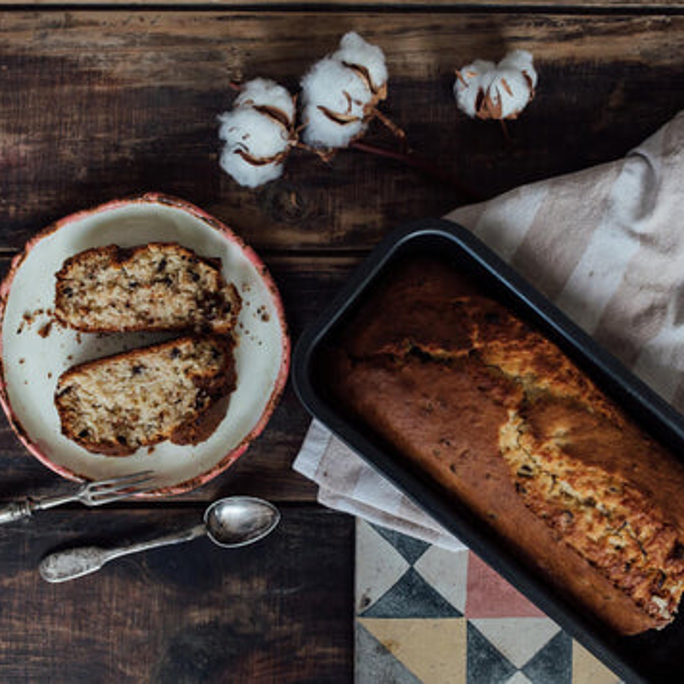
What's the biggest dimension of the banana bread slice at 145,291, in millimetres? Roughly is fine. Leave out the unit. 109
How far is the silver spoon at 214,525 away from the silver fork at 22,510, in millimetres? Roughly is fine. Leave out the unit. 117
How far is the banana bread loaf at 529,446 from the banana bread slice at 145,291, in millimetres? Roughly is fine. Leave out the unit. 242
